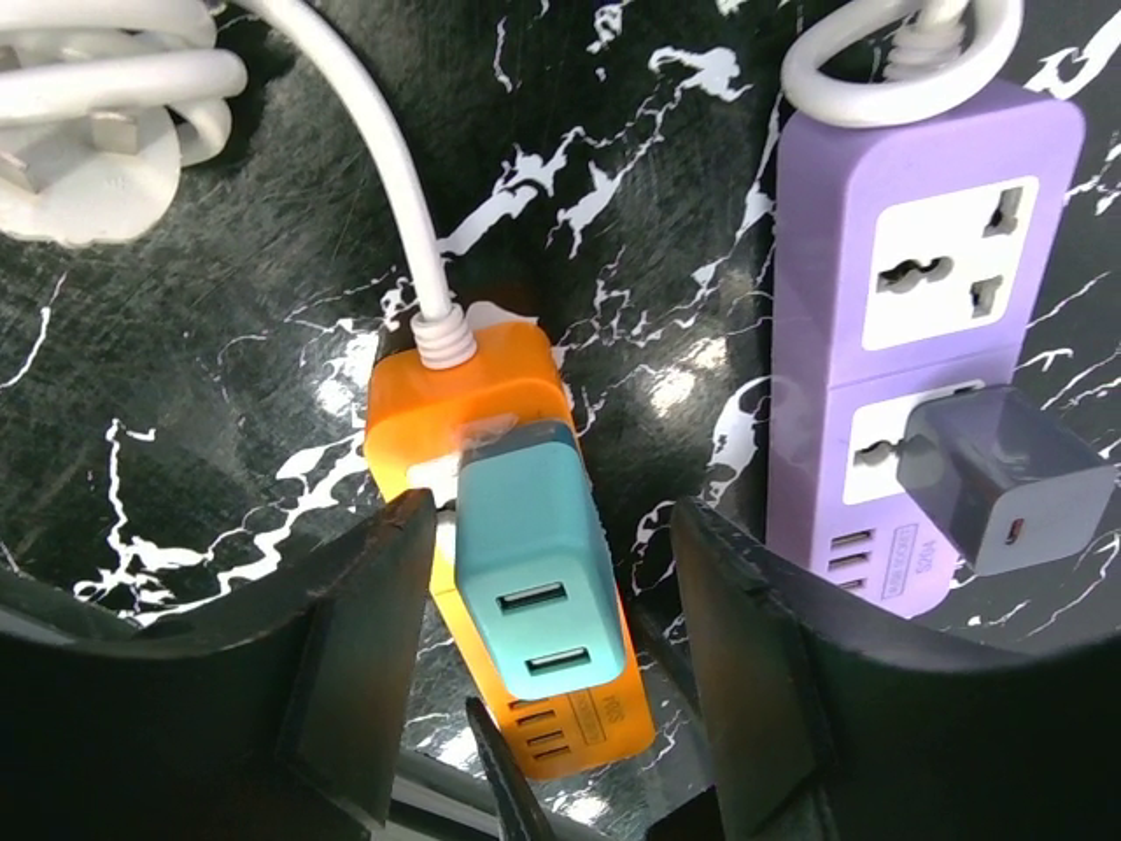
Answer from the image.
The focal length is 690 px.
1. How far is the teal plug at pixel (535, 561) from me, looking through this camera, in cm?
I'd estimate 12.1 cm.
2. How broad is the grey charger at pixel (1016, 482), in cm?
Probably around 4.7 cm.
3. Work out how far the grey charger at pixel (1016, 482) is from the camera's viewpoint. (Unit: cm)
Its depth is about 14.1 cm.
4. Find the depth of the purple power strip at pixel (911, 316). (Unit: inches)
Roughly 5.9 in.
